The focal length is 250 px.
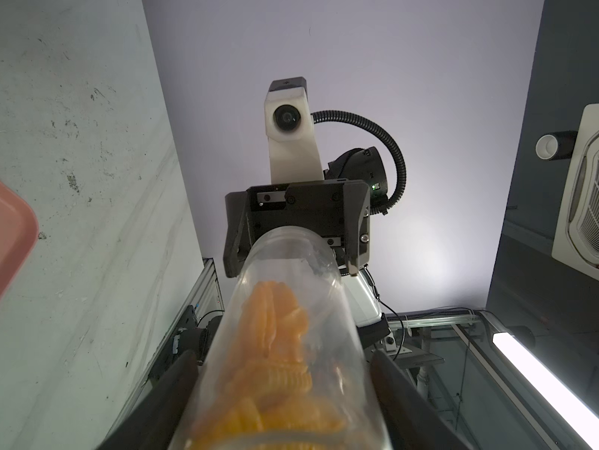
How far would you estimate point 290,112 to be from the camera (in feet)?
0.65

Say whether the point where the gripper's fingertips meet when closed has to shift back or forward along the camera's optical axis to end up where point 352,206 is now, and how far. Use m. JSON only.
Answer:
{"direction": "forward", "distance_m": 0.095}

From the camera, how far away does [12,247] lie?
24.6cm

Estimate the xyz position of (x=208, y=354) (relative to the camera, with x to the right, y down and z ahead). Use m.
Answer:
(-0.033, 0.043, 0.088)

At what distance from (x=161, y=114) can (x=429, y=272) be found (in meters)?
0.92

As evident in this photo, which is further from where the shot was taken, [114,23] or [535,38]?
[535,38]

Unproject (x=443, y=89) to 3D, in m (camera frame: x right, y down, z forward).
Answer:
(0.382, -0.339, 0.690)

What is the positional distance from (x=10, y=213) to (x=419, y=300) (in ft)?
3.37

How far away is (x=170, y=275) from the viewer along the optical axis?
57.1cm

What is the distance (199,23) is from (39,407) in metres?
0.75

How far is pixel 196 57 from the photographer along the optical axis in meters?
0.64

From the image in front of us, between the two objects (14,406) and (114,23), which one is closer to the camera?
(14,406)

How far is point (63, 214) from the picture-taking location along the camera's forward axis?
0.31 meters

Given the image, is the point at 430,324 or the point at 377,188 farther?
the point at 430,324

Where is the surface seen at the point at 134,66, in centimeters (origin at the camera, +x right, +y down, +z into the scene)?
(-34.2, -30.7, 49.8)

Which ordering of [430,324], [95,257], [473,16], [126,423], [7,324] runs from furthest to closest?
[430,324] → [473,16] → [95,257] → [7,324] → [126,423]

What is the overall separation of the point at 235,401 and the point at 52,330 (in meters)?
0.37

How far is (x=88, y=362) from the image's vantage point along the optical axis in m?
0.33

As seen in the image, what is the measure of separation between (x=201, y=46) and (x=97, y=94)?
1.135 ft

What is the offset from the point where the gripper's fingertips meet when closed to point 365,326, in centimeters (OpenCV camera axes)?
(12.0, 11.8, 36.0)

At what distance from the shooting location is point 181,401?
7.2cm

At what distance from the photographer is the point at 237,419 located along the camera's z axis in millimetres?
58

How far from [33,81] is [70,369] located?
33.7cm

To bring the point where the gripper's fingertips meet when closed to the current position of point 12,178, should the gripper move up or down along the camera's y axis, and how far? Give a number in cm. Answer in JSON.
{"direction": "up", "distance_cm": 9.7}

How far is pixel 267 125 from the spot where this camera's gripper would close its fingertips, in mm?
168

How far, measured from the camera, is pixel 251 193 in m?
0.24

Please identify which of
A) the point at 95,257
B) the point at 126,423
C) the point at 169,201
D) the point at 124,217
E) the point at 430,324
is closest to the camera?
the point at 126,423
